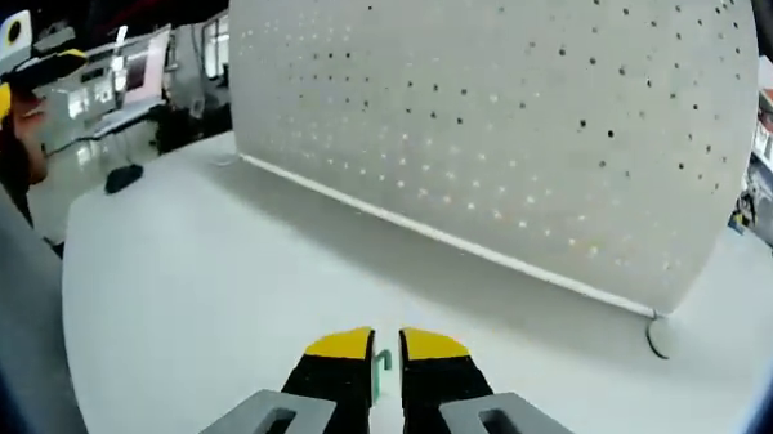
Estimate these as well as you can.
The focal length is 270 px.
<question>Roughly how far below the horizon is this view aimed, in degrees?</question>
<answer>33°.</answer>
